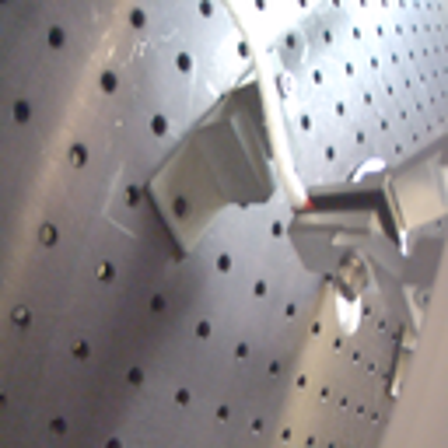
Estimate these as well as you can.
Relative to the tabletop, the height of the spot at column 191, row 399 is 0 inches.
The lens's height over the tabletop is 5 inches.
